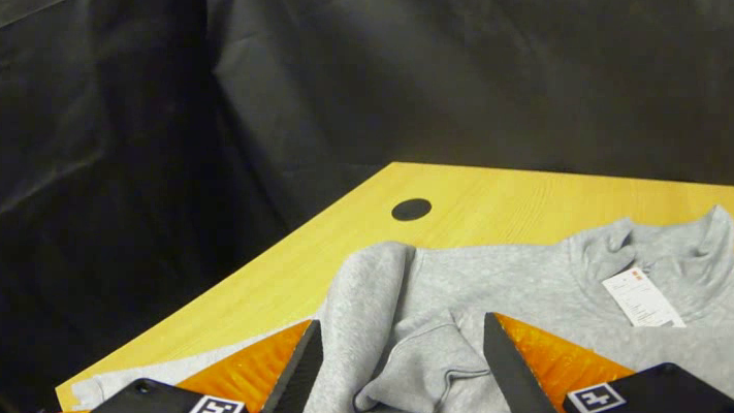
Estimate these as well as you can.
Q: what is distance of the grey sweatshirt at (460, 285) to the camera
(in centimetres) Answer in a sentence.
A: It's about 29.5 centimetres away.
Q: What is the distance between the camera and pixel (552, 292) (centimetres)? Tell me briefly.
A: 24.5 centimetres.
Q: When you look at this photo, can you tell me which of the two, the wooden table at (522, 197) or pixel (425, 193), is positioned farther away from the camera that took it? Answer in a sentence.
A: Pixel (425, 193) is deeper.
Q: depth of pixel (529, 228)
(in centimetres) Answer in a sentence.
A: It's 34.4 centimetres away.
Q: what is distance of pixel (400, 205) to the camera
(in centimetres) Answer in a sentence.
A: Its depth is about 48.3 centimetres.
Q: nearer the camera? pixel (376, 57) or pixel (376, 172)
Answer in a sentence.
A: That's pixel (376, 57).
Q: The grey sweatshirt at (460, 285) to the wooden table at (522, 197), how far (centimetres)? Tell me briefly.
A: ~18.5 centimetres
